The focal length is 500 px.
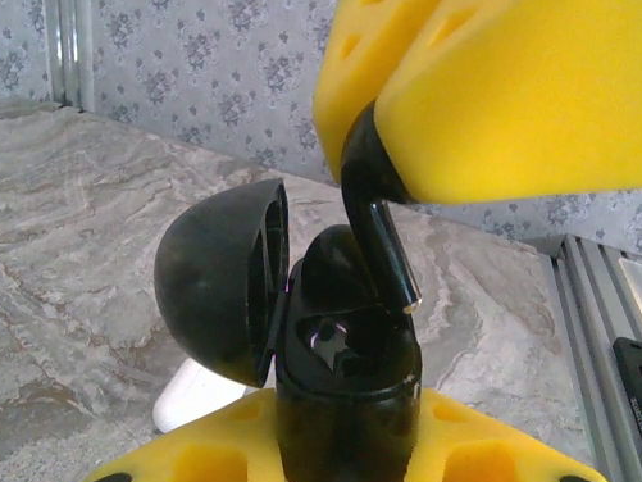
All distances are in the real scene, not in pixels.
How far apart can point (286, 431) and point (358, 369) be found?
0.043 ft

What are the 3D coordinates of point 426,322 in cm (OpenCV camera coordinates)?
(9.2, 7.1, 44.0)

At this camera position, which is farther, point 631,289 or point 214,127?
point 214,127

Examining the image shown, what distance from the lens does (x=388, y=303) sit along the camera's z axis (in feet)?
0.24

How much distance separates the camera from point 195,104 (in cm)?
71.3

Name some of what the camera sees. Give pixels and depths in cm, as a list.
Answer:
- open black charging case (349, 433): 6.3 cm
- black earbud (377, 235): 6.8 cm

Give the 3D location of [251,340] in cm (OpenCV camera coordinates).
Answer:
(-1.0, 1.4, 7.0)

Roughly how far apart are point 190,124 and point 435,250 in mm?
407

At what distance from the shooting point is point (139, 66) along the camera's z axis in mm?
709

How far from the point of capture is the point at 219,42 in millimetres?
659

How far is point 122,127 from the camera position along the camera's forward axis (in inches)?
25.54

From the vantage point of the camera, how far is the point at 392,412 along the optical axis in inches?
2.46

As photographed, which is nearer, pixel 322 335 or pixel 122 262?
pixel 322 335

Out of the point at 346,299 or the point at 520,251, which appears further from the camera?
the point at 520,251

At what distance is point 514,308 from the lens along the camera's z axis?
48.6 centimetres

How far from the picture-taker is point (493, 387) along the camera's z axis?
0.39 meters

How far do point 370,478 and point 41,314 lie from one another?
0.36 metres
